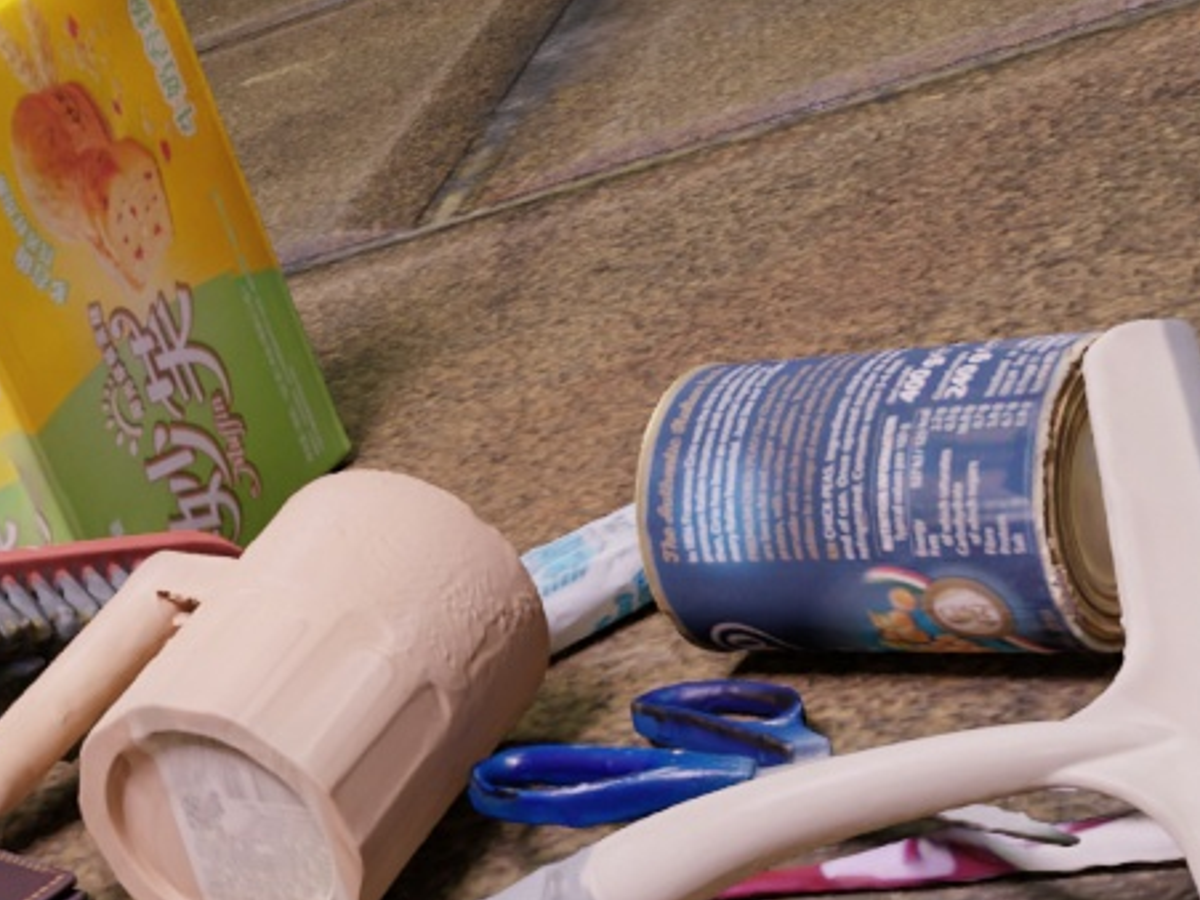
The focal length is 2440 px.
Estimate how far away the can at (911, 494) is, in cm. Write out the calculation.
Edges: (635, 500), (1103, 500)
Physical span ~ 11.4 cm
Span in the image = 1103 - 635 = 468 px
Distance from the camera = focal length * physical span / span in the image = 2440 * 11.4 / 468 = 59.4 cm
